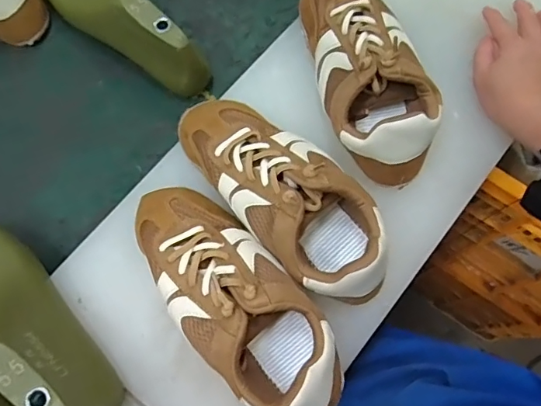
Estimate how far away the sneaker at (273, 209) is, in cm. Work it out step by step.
Opposite edges: (199, 103), (376, 292)
Physical size across the line of sight ≈ 21.6 cm
Size in the image = √((376 − 199)² + (292 − 103)²) = 259 px
Focal length ≈ 480 px
Distance from the camera = focal length × physical size ÷ size in the image = 480 × 21.6 ÷ 259 = 40.0 cm
